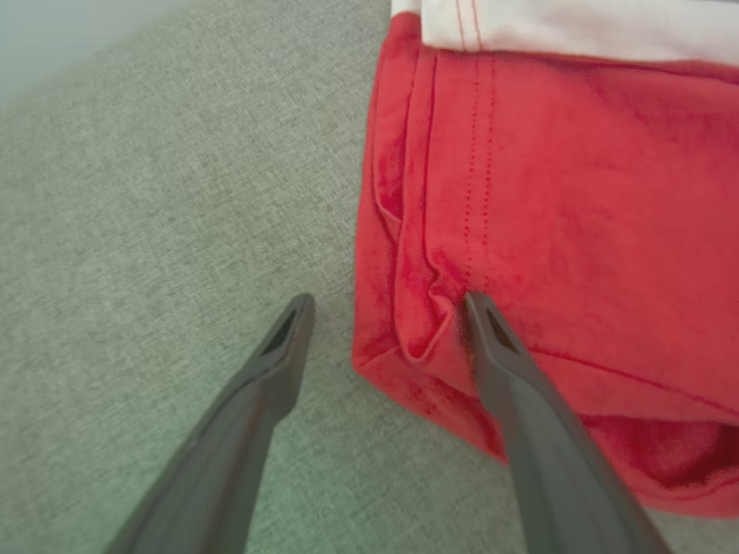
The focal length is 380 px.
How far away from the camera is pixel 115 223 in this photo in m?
0.11

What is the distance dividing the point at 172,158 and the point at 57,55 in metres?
0.07

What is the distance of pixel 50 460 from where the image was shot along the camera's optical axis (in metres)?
0.09

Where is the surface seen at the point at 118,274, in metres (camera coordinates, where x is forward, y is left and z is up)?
(0.104, 0.069, 0.001)

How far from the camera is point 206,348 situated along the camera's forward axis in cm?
9.8

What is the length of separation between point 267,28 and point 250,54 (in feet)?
0.04

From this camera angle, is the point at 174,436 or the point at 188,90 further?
the point at 188,90

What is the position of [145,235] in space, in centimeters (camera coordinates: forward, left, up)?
(10.7, 6.3, 1.2)

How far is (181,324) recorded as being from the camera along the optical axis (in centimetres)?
10.0

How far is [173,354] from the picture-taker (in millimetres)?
98

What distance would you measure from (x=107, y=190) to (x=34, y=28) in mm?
81

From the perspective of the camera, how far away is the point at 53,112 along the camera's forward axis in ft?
0.40

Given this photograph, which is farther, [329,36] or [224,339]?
[329,36]

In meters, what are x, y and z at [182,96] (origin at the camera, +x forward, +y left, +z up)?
(0.120, 0.059, 0.057)

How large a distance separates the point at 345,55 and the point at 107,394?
12.2 centimetres

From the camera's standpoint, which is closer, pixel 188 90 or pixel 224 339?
pixel 224 339

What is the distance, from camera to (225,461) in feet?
0.20

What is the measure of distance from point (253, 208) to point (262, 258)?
0.61 inches

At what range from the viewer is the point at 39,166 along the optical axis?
0.376ft

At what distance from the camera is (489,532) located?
0.09m

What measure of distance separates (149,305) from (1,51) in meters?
0.12
